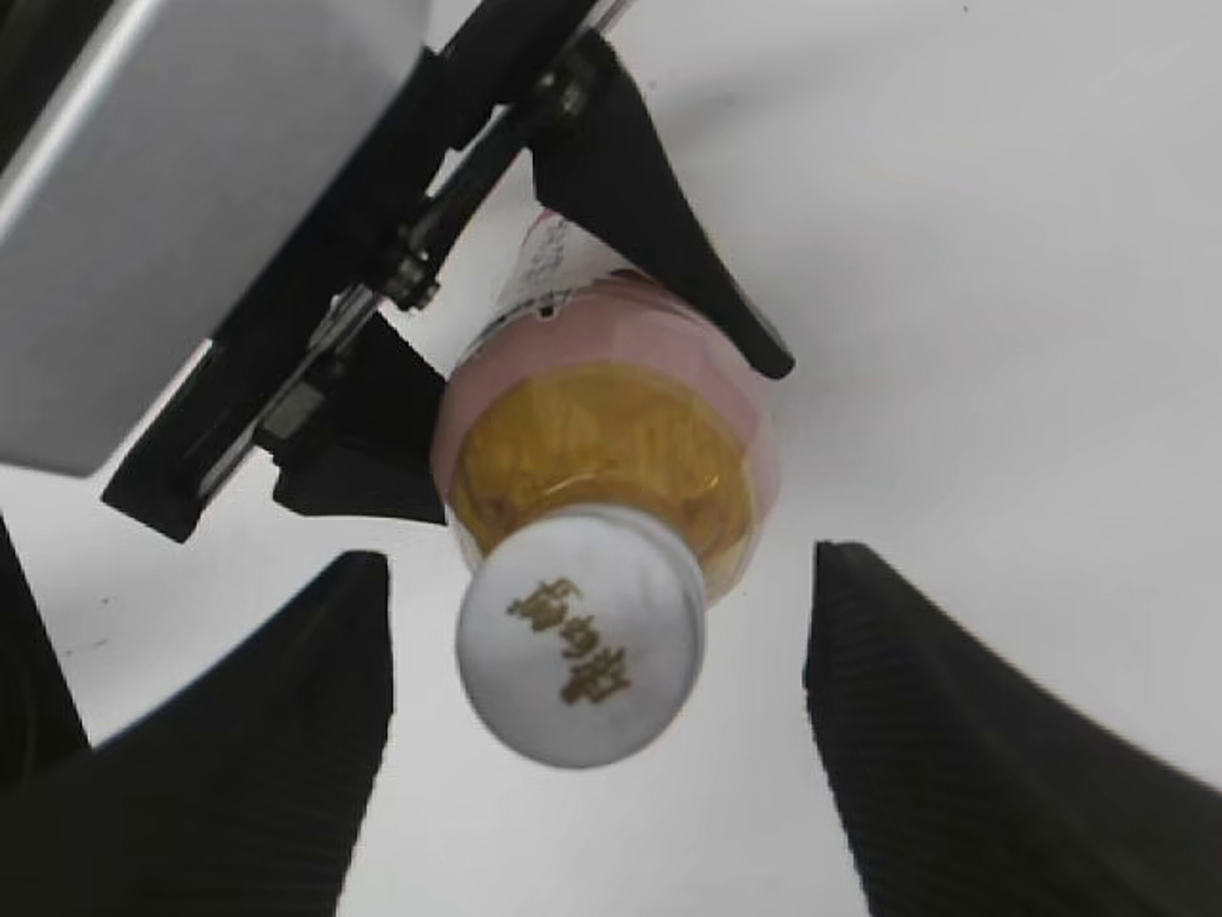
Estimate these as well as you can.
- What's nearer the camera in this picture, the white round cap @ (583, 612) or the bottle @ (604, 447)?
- The white round cap is nearer the lens.
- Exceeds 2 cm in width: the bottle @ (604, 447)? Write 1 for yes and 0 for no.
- 1
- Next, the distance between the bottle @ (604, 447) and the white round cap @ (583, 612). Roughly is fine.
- 4 cm or so.
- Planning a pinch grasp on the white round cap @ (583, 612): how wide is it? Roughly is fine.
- 3 cm or so.
